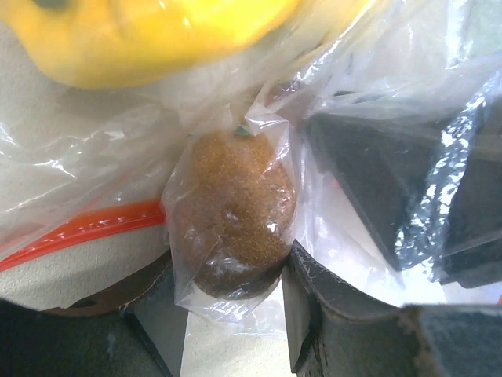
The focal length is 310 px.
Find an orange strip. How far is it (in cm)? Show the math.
Pixel: (103, 223)
Edges: (74, 218), (82, 242)
Span in the image = √((82 - 74)² + (242 - 218)²) = 25 px
Physical span ≈ 1.0 cm
Distance from the camera = focal length · physical span / span in the image = 310 · 1.0 / 25 = 12.4 cm
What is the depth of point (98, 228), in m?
0.122
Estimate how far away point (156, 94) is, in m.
0.132
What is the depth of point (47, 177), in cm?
11.0
